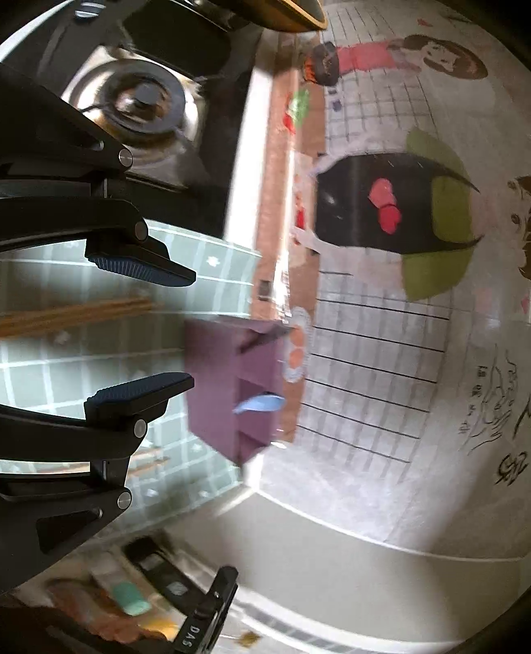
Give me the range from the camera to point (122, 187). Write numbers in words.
Seven centimetres
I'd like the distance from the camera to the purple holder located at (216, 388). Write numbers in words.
Twenty-nine centimetres
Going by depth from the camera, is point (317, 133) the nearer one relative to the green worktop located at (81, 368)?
No
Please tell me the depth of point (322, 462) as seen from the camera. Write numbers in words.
Thirty-six centimetres
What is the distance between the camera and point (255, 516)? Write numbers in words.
Thirty-seven centimetres
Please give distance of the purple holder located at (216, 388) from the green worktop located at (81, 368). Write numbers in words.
Sixteen centimetres
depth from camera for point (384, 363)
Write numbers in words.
Thirty centimetres
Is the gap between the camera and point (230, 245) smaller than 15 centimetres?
No
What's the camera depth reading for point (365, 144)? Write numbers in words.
Twenty-nine centimetres
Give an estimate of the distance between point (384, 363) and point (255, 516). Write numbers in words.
Thirty-five centimetres
